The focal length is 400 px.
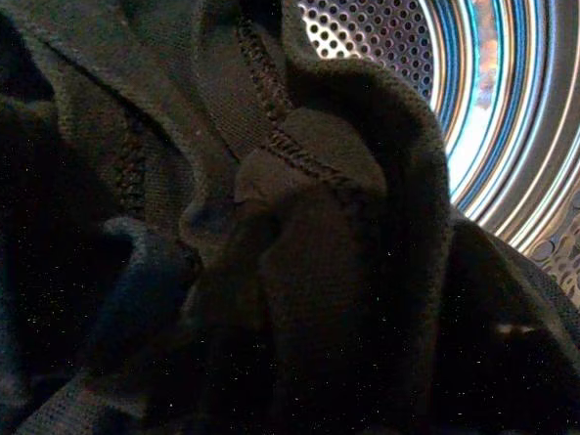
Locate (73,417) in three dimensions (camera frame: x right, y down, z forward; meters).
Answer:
(-0.035, 0.033, 0.063)

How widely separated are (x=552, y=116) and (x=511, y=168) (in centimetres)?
6.1

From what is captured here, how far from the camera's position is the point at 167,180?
0.292 ft

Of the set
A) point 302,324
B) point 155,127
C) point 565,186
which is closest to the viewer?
point 302,324

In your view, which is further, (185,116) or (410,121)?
(185,116)

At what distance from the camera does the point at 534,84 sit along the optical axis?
40.1cm

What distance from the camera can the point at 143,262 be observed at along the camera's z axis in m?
0.071

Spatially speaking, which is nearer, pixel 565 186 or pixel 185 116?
pixel 185 116

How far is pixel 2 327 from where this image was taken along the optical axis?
0.064 metres

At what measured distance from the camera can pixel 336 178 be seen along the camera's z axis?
7.2cm

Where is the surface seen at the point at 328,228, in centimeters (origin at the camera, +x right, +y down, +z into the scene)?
(0.6, 0.2, 6.6)

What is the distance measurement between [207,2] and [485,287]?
8.5 cm

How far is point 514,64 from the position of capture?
0.411 m

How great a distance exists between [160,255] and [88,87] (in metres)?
0.038

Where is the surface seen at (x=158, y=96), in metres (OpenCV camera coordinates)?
(-0.029, -0.027, 0.085)

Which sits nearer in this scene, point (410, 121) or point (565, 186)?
point (410, 121)

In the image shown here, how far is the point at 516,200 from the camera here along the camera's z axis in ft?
1.332

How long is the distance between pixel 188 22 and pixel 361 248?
69 mm

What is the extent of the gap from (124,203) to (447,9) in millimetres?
448

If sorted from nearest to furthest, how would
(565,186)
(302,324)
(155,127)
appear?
1. (302,324)
2. (155,127)
3. (565,186)

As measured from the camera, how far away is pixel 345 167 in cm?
7.3

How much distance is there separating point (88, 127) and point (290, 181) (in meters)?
0.043

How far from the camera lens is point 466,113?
43.9 cm
